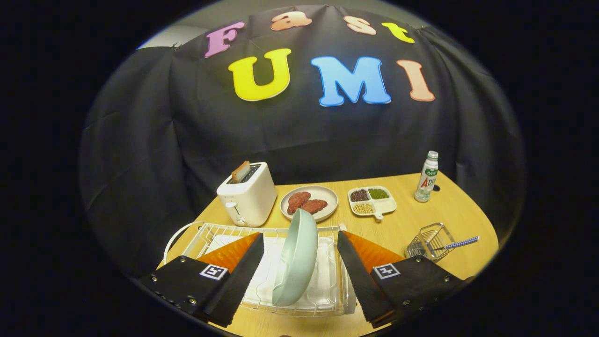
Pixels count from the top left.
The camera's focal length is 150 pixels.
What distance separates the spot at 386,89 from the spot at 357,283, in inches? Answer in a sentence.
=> distance from the spot at 386,89 to the spot at 357,283 is roughly 32.1 inches
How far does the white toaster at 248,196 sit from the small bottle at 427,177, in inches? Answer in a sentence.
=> In the real scene, the small bottle at 427,177 and the white toaster at 248,196 are separated by 21.5 inches, point to point.
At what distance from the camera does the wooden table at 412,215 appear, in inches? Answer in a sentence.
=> The wooden table at 412,215 is at a depth of 14.7 inches.
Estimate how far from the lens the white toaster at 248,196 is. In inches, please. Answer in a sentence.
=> From the viewpoint of this photo, the white toaster at 248,196 is 15.6 inches away.
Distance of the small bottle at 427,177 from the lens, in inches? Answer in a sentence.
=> The camera sees the small bottle at 427,177 at a depth of 14.6 inches.
